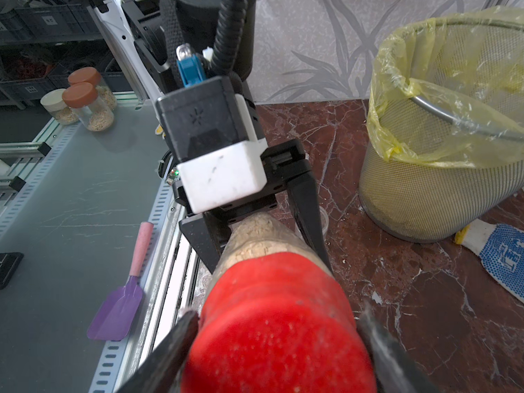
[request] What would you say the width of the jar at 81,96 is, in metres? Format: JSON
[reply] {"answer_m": 0.082}
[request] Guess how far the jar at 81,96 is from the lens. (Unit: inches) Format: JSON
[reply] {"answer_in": 25.3}
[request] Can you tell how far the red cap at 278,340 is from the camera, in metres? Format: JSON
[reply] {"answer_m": 0.063}
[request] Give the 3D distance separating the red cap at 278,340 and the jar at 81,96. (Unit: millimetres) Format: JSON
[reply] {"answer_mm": 837}
